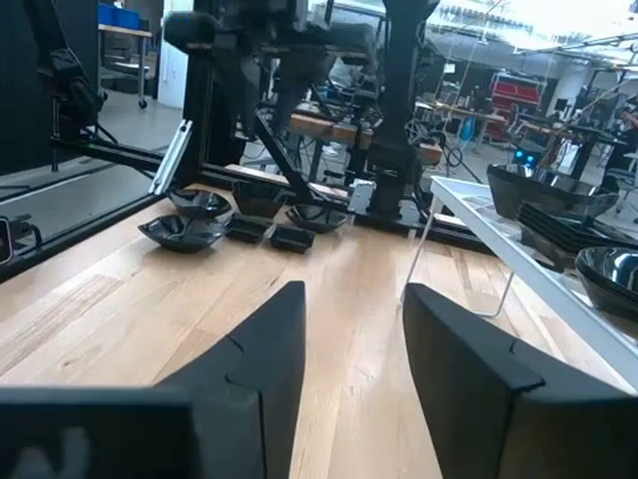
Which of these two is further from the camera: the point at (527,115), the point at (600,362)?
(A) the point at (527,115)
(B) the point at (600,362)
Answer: A
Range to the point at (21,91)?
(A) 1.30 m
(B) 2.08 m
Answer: B
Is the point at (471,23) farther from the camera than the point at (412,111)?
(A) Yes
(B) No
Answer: A
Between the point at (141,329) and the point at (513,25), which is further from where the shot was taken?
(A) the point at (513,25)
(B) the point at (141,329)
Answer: A
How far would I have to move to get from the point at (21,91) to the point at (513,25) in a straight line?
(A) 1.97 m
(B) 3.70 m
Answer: B
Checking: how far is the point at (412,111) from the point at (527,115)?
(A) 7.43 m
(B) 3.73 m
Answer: B
